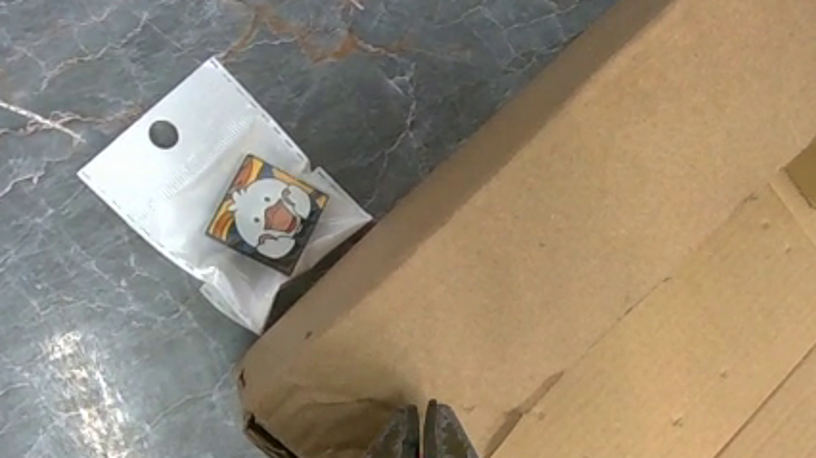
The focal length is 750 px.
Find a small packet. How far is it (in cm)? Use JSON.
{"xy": [202, 175], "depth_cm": 21.2}
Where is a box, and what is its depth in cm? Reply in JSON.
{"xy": [619, 280], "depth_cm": 16.2}
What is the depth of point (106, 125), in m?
0.21
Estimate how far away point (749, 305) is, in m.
0.26
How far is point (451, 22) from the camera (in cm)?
23.1
